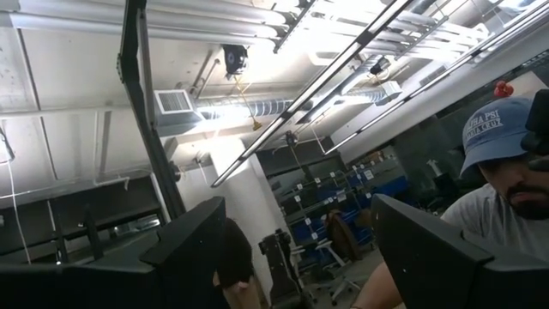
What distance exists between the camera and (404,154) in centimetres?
474.3

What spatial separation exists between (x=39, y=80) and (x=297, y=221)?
3732 mm

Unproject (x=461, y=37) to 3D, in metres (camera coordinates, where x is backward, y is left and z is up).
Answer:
(-3.628, -2.443, 1.581)

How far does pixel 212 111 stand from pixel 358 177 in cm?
311.1

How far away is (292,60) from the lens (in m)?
3.219

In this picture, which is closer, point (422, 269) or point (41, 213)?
point (422, 269)

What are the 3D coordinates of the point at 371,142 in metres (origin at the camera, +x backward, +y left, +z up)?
(-5.055, -1.742, 0.271)

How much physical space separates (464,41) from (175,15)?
150.72 inches

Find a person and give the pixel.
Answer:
(502, 172)

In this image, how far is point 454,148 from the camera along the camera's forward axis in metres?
4.340

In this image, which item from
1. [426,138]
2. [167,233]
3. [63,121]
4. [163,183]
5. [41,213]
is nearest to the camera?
[167,233]

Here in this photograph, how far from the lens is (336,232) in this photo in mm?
3634

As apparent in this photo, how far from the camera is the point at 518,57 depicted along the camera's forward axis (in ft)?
12.959

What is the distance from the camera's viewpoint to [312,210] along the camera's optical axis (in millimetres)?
4796

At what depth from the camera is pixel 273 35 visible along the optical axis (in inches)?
92.31

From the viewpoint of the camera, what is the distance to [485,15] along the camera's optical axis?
3.663 metres

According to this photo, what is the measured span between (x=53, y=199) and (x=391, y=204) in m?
4.798

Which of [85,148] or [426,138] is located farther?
[426,138]
